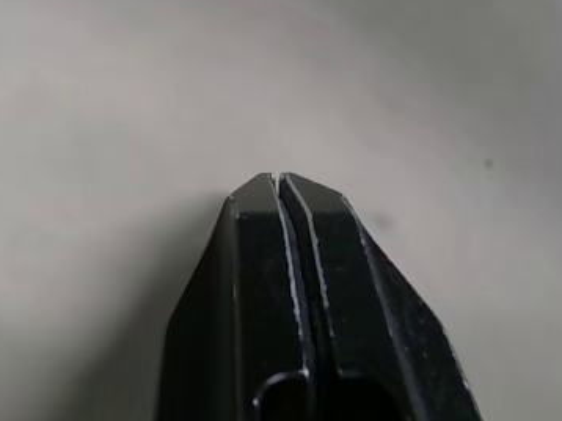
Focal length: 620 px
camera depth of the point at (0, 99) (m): 0.093
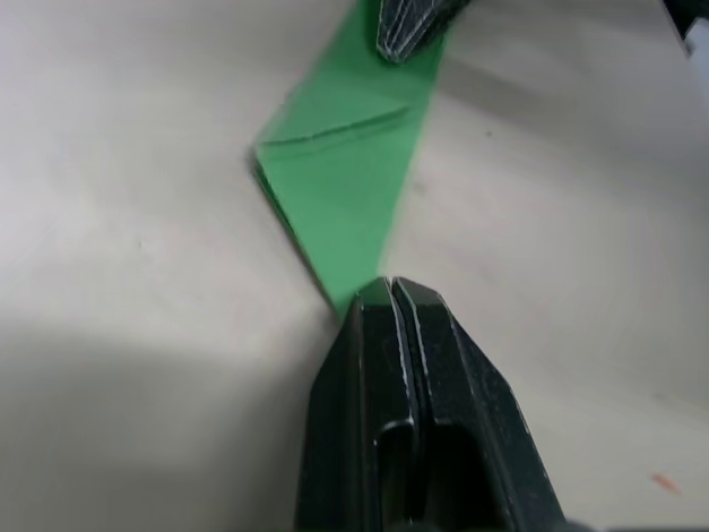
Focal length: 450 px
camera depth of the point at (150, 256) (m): 0.094
